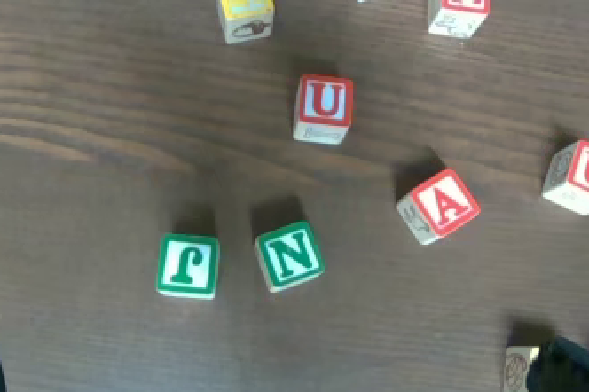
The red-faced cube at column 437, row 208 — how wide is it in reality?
roughly 0.039 metres

